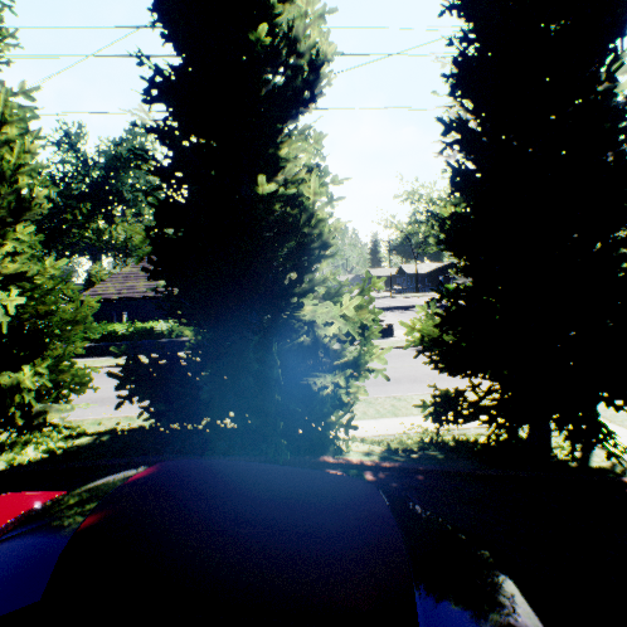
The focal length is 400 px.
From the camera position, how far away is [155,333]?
82.4 feet

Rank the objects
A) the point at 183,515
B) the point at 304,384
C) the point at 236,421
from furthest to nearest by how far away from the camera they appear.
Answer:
1. the point at 236,421
2. the point at 304,384
3. the point at 183,515

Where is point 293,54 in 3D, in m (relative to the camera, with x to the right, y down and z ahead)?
(-0.30, -4.15, 6.44)

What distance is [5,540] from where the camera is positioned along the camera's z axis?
2294 millimetres

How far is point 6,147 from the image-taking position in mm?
7211

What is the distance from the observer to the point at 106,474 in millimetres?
5789

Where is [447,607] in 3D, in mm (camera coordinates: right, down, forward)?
(653, 1424, 1947)

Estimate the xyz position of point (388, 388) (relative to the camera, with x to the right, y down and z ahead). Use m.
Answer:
(2.66, 2.65, 14.12)

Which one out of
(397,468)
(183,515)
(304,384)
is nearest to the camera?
(183,515)

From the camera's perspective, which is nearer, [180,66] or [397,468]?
[180,66]

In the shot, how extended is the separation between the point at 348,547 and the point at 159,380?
5390mm

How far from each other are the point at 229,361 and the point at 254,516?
12.5ft

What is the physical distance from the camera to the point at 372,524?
7.61 feet

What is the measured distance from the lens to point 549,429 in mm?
8112

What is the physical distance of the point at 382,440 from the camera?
9.40 metres

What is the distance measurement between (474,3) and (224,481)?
978 cm

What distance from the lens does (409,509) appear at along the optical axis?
2.82m

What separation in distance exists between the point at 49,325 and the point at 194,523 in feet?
25.5

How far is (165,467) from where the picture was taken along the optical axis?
2772 mm

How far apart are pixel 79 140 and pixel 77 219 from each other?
2006 cm

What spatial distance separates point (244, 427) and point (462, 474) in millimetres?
3945

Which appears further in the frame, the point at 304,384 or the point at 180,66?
the point at 304,384
